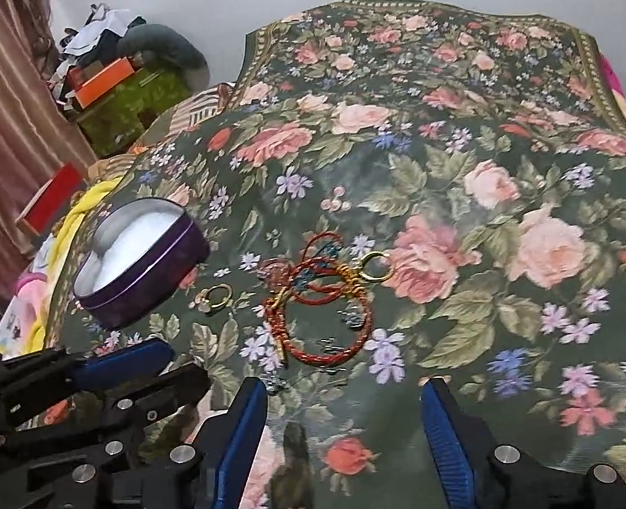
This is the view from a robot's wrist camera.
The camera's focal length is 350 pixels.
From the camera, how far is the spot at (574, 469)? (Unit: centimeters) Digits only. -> 6.0
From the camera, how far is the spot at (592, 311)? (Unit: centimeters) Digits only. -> 10.0
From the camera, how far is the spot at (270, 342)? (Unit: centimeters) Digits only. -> 17.3
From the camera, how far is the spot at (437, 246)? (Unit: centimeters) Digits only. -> 19.0
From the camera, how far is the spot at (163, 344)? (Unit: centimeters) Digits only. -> 17.7
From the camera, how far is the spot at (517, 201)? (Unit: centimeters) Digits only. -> 18.0
